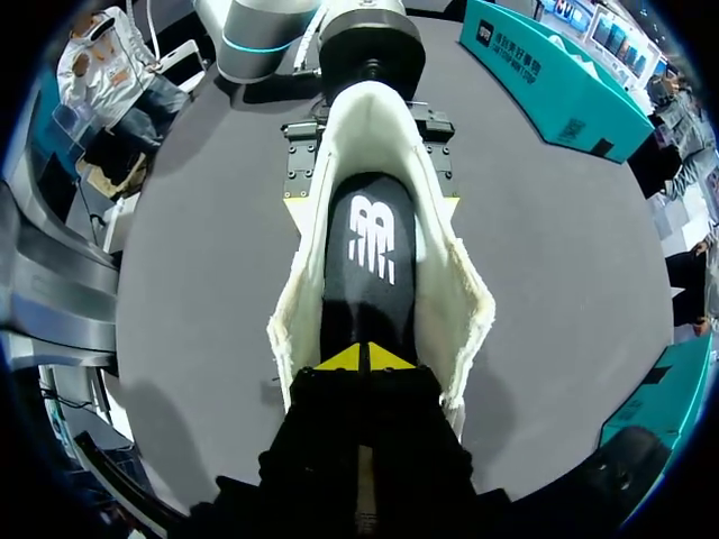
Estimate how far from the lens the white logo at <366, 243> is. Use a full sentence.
From where the picture was taken, the white logo at <366, 243> is about 6.0in away.
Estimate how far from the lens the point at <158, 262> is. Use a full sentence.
From where the picture was taken, the point at <158, 262> is about 7.9in away.
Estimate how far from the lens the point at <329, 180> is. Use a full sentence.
From where the picture was taken, the point at <329, 180> is about 4.6in away.
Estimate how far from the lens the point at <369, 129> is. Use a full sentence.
From where the picture was taken, the point at <369, 129> is about 4.4in away.
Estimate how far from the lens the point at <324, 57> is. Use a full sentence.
From where the picture was taken, the point at <324, 57> is about 4.2in away.
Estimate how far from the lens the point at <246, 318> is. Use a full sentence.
From where the picture was taken, the point at <246, 318> is about 7.1in away.
